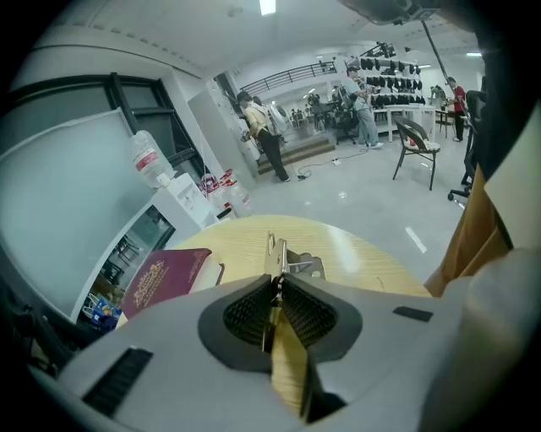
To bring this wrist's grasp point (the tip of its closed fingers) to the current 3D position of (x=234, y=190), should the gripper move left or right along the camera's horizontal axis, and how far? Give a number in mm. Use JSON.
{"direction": "left", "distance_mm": 444}

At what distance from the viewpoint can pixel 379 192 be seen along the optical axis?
1106mm

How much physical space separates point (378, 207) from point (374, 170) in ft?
2.634

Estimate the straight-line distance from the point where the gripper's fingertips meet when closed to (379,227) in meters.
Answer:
1.141

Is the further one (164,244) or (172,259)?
(164,244)

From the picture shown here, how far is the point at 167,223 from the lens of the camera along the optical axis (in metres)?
1.394

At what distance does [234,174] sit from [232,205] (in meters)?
0.846

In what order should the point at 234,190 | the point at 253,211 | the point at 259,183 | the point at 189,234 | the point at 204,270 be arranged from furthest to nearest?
1. the point at 259,183
2. the point at 253,211
3. the point at 234,190
4. the point at 189,234
5. the point at 204,270

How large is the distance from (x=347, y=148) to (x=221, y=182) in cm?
244.6

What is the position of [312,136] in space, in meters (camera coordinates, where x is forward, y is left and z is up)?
(2.914, -1.023, 2.004)

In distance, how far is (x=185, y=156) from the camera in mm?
1640

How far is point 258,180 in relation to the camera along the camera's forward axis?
239.8cm

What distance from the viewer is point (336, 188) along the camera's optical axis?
141.6cm

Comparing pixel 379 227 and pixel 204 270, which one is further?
pixel 379 227

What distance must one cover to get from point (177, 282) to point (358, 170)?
2039 mm

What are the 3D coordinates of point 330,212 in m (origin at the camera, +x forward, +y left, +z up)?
(1.179, -0.568, 0.016)

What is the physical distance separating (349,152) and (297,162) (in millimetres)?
1036

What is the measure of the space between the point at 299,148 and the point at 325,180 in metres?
1.419

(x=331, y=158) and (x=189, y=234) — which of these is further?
(x=331, y=158)

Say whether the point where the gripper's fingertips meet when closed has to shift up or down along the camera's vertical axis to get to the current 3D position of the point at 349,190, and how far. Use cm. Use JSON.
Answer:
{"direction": "up", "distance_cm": 32.2}

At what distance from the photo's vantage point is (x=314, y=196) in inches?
56.92

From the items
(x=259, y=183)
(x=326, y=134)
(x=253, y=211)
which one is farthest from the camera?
(x=326, y=134)

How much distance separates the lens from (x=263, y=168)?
8.745 ft

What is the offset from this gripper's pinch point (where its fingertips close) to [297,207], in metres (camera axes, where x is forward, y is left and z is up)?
(1.293, -0.266, 0.119)

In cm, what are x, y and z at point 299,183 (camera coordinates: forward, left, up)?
(178.0, -38.8, 43.7)

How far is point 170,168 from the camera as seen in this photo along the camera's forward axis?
826mm

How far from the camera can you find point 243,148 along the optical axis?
2090mm
